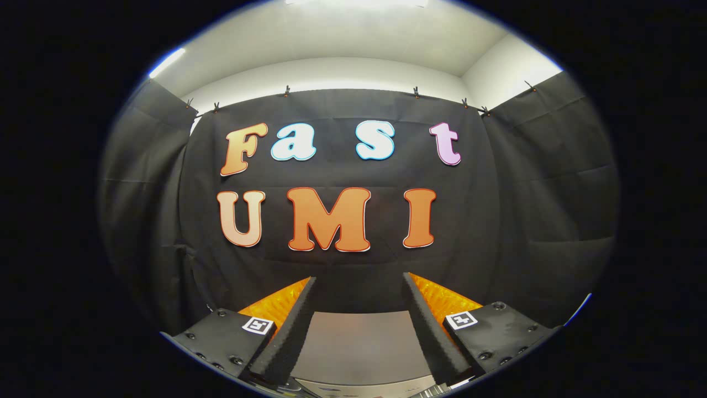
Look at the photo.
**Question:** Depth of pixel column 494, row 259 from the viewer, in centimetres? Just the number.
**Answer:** 83.9

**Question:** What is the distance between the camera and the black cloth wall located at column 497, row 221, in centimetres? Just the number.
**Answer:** 86.2

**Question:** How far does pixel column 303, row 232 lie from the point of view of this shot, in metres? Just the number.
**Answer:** 0.778

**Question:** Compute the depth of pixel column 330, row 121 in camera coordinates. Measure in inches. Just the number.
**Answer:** 33.8

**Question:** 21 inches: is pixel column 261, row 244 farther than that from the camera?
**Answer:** yes

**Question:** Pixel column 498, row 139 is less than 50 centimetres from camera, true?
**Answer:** no

